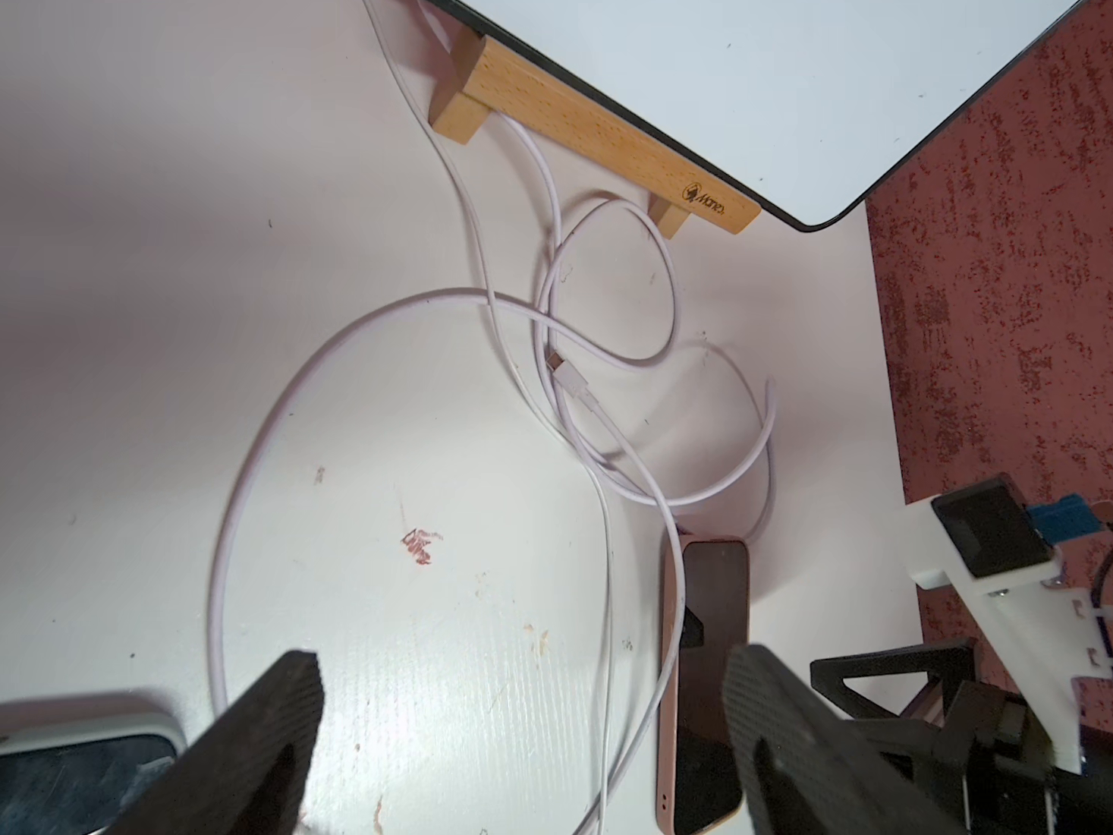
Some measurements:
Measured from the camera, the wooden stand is 19.4cm away.
